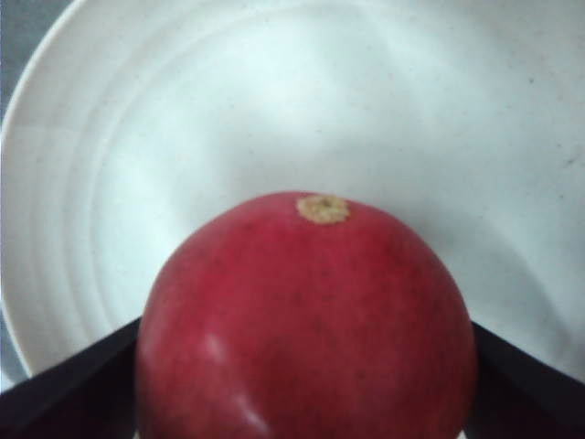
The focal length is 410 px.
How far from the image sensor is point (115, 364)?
8.3 cm

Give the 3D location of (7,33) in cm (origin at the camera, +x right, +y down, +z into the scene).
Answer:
(-9.6, -6.1, 13.5)

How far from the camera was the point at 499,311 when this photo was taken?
0.428 feet

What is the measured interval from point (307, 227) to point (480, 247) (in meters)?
0.072

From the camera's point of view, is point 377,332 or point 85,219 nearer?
point 377,332

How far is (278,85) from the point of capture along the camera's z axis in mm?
124

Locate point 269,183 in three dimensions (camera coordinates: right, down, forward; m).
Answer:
(-0.010, -0.011, 0.132)

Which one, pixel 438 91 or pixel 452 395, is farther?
pixel 438 91

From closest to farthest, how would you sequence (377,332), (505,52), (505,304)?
(377,332) < (505,52) < (505,304)

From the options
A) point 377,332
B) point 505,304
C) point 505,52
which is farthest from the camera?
point 505,304

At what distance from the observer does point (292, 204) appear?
88 mm

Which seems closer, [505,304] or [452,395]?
[452,395]

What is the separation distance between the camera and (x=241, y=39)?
4.84 inches

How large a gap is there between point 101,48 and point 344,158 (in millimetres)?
76

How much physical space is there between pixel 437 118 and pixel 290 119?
43 mm

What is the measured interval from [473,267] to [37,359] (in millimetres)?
145

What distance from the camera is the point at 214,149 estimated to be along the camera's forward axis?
0.434 ft

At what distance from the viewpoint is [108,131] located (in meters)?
0.133

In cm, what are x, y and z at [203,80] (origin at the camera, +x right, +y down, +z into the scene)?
(-3.0, -4.2, 12.8)

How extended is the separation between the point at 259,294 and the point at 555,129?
3.76 inches

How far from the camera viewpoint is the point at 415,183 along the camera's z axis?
12.5 cm

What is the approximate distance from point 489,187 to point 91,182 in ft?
0.405

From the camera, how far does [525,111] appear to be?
0.372 feet
